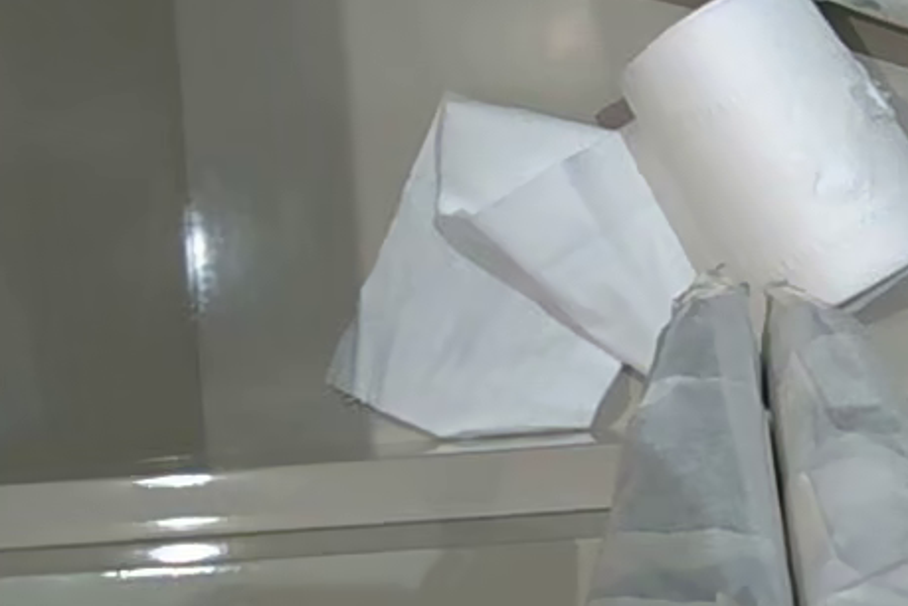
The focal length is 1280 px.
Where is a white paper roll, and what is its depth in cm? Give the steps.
Pixel: (772, 135)
Endpoints: (683, 21), (885, 282)
Size in pixels = sqrt((885 - 683)**2 + (282 - 21)**2) = 330 px
Physical size ~ 10.1 cm
Depth = focal length * physical size / size in pixels = 1280 * 10.1 / 330 = 39.2 cm
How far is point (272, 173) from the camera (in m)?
0.450
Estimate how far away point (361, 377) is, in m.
0.440
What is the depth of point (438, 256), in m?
0.438
